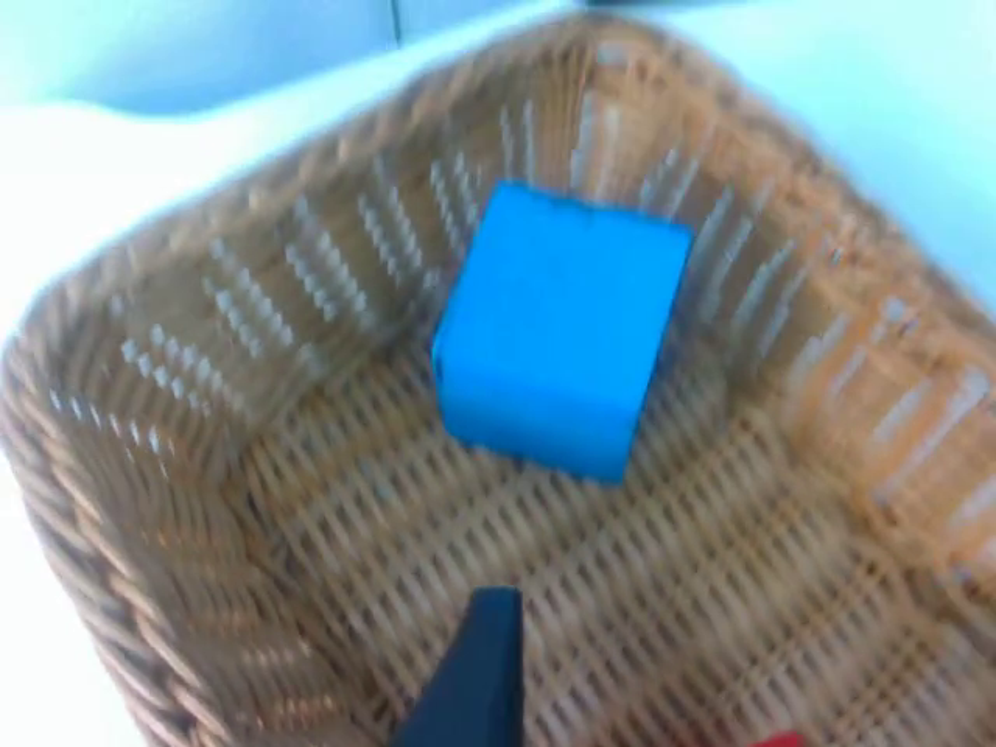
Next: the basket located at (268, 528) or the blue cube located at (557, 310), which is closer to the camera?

the blue cube

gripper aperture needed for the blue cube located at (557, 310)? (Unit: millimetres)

49 millimeters

